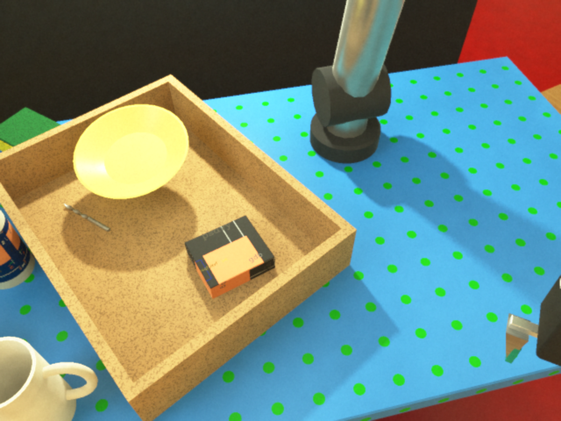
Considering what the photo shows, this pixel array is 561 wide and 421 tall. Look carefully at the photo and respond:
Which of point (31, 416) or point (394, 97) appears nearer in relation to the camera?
point (31, 416)

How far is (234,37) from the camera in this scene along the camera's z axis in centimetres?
92.9

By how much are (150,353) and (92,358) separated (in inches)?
2.57

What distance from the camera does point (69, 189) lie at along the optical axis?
2.292 feet

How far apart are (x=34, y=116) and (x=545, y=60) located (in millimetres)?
2109

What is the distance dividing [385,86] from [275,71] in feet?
1.311

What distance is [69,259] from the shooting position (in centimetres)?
62.3

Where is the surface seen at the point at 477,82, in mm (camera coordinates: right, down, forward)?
(352, -230, 862)

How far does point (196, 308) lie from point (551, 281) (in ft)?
1.449

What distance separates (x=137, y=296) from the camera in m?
0.588

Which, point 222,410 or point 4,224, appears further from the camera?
point 4,224

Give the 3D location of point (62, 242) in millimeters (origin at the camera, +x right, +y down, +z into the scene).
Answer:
(-289, 42, 640)

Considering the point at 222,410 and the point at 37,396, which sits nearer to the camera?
the point at 37,396

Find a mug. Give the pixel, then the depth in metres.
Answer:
(40,385), 0.435 metres

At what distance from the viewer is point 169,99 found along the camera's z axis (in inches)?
30.15

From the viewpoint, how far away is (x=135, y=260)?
622mm

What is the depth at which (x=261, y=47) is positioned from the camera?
0.959m

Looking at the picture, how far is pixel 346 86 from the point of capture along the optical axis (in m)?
0.640
